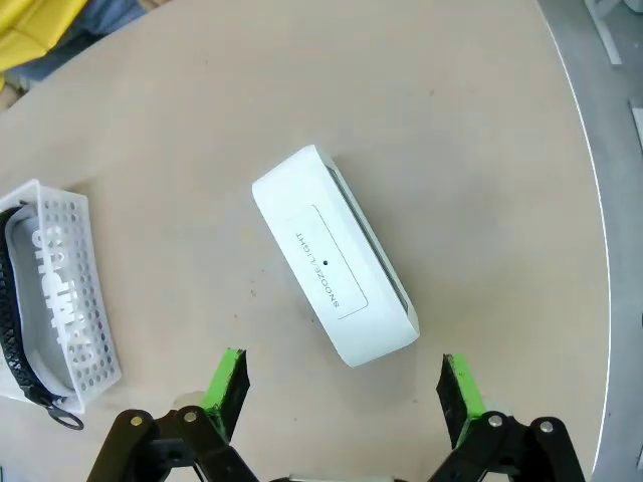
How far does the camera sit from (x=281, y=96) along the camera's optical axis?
0.272 meters

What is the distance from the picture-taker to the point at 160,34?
0.306 m

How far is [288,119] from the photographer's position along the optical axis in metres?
0.272

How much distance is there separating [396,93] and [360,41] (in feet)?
0.176

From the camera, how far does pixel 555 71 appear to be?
206mm

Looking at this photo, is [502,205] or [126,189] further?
[126,189]

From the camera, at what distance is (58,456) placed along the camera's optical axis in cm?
35.2

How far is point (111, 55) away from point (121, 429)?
39.6cm

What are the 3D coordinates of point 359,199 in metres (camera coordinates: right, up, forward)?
(0.031, 0.038, 0.261)

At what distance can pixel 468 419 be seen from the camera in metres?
0.095

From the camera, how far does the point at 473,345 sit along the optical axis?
245 millimetres

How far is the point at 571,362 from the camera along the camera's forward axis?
0.723 feet

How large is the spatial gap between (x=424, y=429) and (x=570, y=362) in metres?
0.127

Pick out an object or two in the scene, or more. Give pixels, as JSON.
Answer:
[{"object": "alarm clock", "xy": [334, 256]}]

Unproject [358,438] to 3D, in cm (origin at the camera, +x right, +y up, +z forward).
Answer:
(3.5, -15.6, 28.0)

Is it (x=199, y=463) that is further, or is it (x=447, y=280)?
(x=447, y=280)

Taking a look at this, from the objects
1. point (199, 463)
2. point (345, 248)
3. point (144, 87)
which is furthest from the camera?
point (144, 87)

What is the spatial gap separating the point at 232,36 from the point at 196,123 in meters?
0.086
